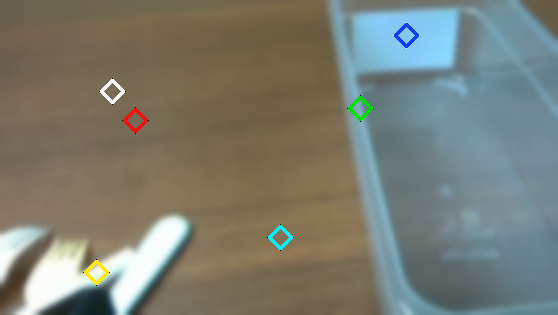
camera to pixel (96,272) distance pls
31.6 centimetres, roughly.
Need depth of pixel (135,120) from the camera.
44.4 centimetres from the camera.
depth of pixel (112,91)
It's about 48.5 centimetres away.
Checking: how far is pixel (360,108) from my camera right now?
Maybe 25.5 centimetres.
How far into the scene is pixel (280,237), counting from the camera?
Looks like 32.4 centimetres.
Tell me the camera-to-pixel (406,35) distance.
Roughly 42.0 centimetres.
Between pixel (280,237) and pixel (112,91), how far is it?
About 24.3 centimetres apart.
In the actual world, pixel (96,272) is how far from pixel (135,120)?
I get 16.1 centimetres.
